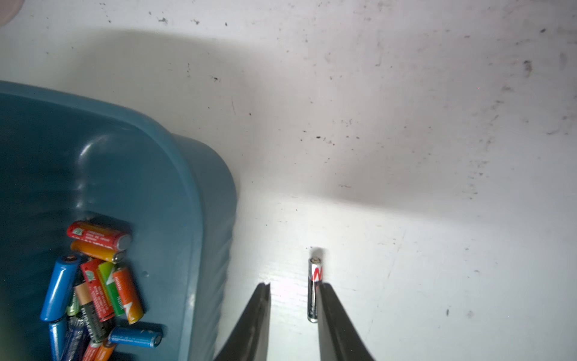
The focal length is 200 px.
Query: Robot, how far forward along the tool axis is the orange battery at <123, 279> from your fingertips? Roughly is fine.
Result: About 0.05m, forward only.
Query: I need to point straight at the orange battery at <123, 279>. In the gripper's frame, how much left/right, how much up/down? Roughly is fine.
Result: You'd move 0.14m to the left and 0.05m down.
